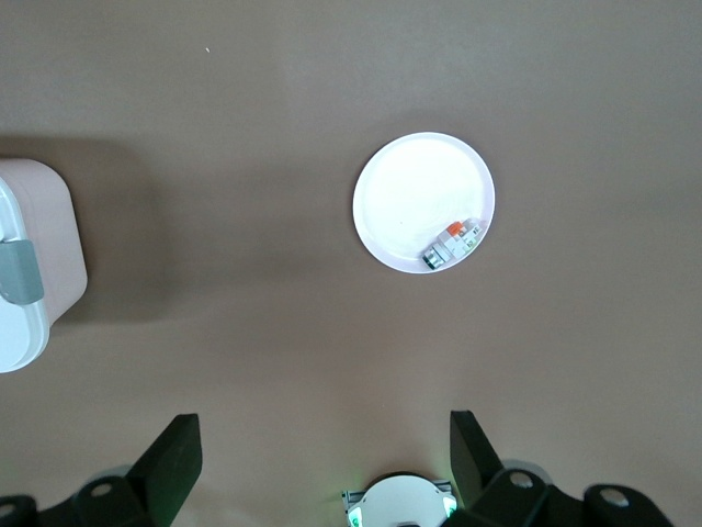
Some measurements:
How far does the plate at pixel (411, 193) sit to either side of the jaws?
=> 3.6 in right
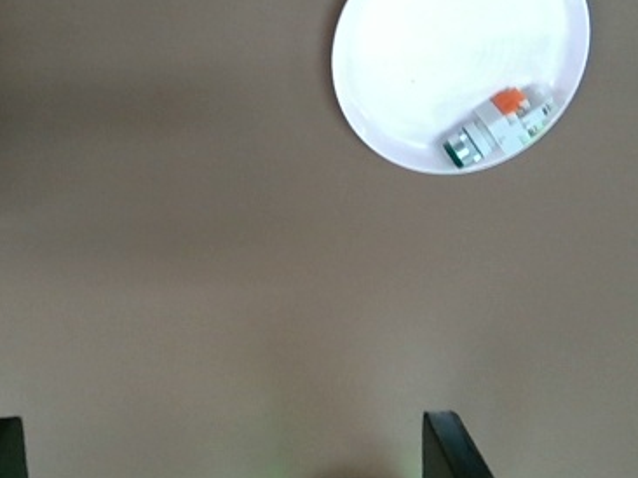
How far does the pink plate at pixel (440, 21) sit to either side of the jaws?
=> 5.4 in right
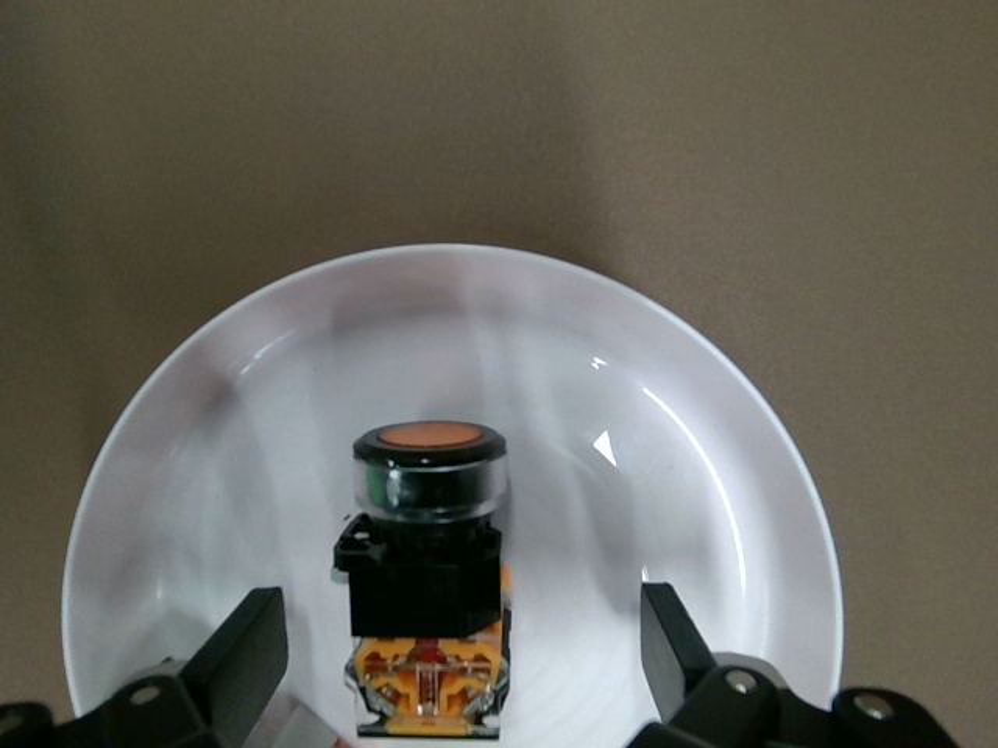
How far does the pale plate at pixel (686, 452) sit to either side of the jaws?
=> 2.2 in right
